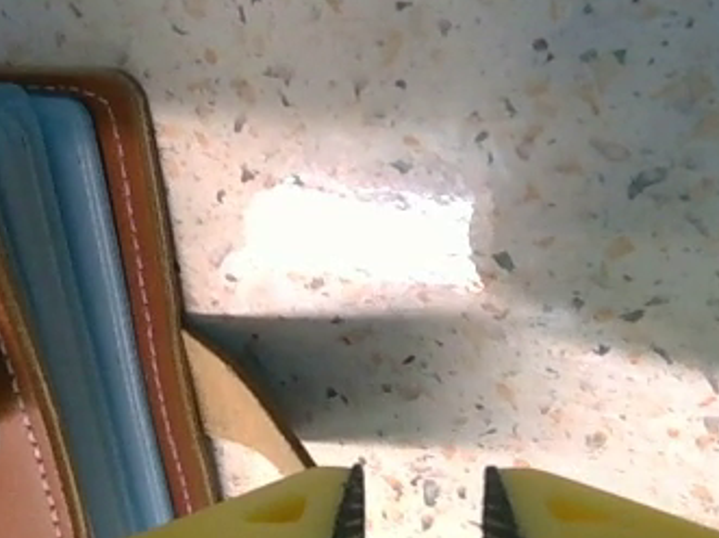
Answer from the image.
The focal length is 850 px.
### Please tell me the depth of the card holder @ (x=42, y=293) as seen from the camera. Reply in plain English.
Relative to the camera, the card holder @ (x=42, y=293) sits at a depth of 119 millimetres.

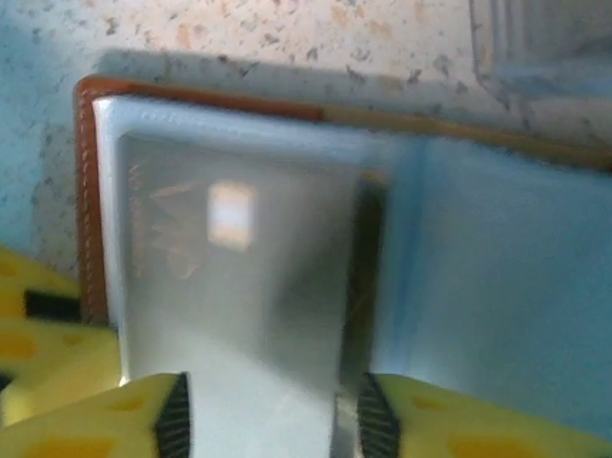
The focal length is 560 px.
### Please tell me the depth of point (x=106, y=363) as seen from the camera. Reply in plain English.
Relative to the camera, point (x=106, y=363) sits at a depth of 123 millimetres.

